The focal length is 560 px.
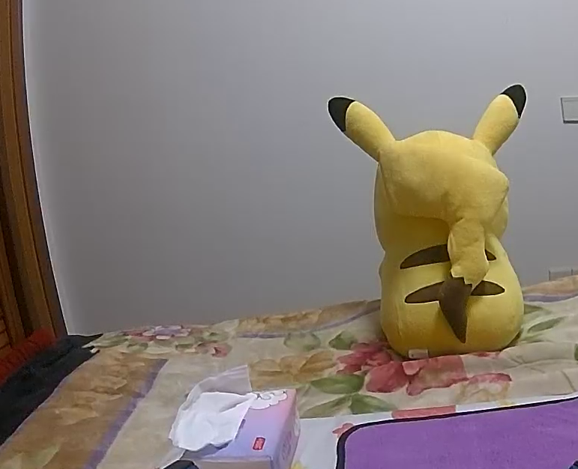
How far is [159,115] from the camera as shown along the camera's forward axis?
1.94 metres

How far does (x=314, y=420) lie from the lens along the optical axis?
659 mm

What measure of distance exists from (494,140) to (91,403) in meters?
0.81

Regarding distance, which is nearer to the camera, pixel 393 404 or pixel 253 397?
pixel 253 397

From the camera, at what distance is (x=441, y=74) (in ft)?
5.91

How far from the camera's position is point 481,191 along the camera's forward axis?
0.80 m

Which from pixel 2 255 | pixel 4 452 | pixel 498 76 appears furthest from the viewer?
pixel 498 76

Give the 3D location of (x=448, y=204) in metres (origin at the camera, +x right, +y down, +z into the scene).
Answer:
(0.235, -0.049, 0.810)

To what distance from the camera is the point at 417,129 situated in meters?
1.84

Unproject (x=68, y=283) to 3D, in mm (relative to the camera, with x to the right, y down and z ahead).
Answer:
(-873, 160, 2076)

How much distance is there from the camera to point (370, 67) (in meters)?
1.83

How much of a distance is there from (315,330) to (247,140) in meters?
1.00

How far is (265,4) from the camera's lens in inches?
72.60

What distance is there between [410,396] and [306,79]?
137.5 cm

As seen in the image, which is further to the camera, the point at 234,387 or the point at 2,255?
the point at 2,255

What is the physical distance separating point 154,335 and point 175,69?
112.4 centimetres

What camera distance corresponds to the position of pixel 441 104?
1.81 meters

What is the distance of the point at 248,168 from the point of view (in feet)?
6.32

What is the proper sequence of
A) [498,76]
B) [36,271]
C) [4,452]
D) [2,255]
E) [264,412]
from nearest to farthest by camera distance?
1. [264,412]
2. [4,452]
3. [2,255]
4. [498,76]
5. [36,271]

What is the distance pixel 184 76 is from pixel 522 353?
1539mm

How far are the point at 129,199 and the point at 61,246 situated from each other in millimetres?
352

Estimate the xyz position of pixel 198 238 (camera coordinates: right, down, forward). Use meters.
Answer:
(-0.324, 0.009, 1.981)
